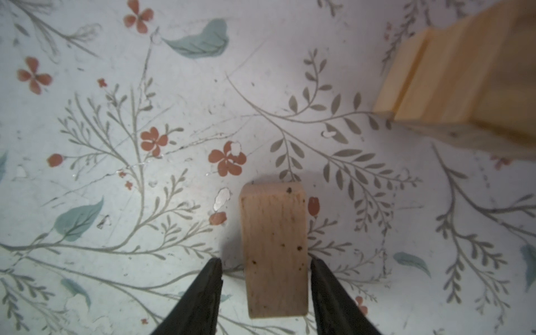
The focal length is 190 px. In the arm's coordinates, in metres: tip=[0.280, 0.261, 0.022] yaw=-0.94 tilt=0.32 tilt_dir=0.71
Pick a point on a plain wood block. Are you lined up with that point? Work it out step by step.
Plain wood block: pixel (274, 249)
Spot straight below the gripper: (264, 270)
Gap right in the picture ≈ 0.005 m
Gap up in the picture ≈ 0.016 m
Picture right, in the arm's axes = (cos(yaw), sin(yaw)) = (cos(-0.94), sin(-0.94)) = (0.590, -0.808)
Picture up, in the arm's axes = (-sin(yaw), cos(yaw)) = (0.808, 0.590)
Move = gap right · picture right + gap up · picture up = 0.005 · (0.590, -0.808) + 0.016 · (0.808, 0.590) = (0.016, 0.005) m
New position = tip + move = (0.280, 0.261) + (0.016, 0.005) = (0.296, 0.266) m
Length of the move = √(0.016² + 0.005²) = 0.017 m
Lined up (within 0.02 m)? 0.017 < 0.02, so yes
